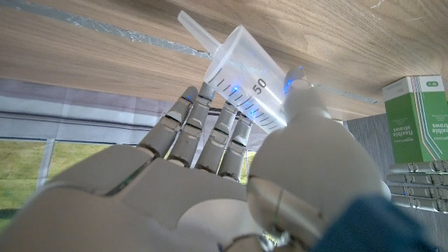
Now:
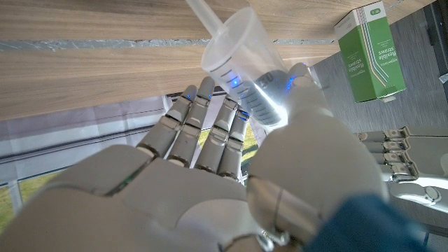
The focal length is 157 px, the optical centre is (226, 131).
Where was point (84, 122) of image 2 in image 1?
[124, 108]
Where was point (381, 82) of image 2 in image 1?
[433, 156]
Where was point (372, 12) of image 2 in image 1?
[428, 84]
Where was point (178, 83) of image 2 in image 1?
[215, 99]
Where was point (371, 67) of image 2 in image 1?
[422, 137]
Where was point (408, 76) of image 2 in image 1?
out of view
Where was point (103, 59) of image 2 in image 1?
[164, 59]
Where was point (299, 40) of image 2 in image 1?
[342, 91]
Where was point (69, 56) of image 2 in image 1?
[141, 48]
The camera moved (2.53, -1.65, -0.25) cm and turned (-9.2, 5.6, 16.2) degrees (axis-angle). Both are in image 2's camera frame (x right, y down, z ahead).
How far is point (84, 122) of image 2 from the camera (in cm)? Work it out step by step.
In image 1: (124, 108)
Lens distortion: small
Without the rotation = (124, 108) rotated by (9.2, -5.6, -16.2) degrees = (92, 114)
Disparity in x = 92 - 84 = 8 px, too small to triangulate
Depth ≈ 39.4 cm
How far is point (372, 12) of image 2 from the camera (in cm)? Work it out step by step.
In image 1: (428, 84)
Lens distortion: small, but non-square pixels can throw off triangulation
Depth ≈ 35.3 cm
